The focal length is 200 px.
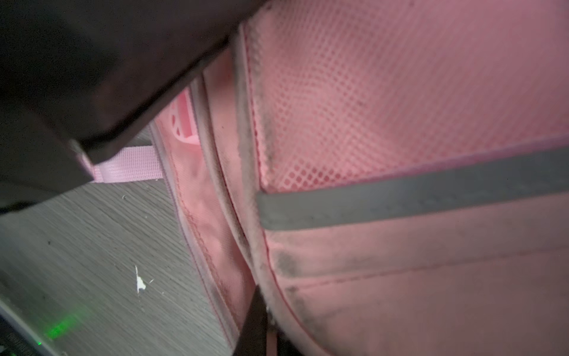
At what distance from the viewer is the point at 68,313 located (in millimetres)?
179

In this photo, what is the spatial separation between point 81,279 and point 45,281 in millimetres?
41

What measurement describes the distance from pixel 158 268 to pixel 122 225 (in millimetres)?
46

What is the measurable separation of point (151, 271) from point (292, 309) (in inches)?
5.76

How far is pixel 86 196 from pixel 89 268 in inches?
2.33

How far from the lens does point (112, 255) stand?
0.170m

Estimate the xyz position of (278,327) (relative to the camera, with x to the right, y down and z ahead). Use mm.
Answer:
(2, 47, 67)

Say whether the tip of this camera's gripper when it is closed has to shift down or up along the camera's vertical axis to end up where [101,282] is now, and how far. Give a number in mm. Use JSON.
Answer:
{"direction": "down", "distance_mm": 33}

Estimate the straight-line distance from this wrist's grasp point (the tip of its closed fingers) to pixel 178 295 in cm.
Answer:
10.6

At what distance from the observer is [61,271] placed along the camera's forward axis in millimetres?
180

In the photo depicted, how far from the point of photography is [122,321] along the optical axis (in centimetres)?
16.9

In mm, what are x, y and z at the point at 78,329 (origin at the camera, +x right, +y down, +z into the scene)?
(-174, 125, 177)

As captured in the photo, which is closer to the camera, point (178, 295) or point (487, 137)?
point (487, 137)

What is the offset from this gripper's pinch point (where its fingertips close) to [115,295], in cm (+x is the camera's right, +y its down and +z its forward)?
(-13.3, 4.2, 7.5)

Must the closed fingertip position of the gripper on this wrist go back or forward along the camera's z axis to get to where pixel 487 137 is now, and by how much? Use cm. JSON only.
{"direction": "back", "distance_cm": 4.3}

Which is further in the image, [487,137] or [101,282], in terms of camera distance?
[101,282]

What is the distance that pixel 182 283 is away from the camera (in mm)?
159

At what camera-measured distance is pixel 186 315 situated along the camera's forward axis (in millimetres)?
159

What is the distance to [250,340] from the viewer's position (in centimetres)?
6.1

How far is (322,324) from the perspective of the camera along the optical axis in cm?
6.6

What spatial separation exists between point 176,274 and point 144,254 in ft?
0.107

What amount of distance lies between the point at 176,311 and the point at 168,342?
0.025 metres

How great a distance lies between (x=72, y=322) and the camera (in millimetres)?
178

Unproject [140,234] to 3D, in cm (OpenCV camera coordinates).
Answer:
(-11.0, 4.3, 16.5)
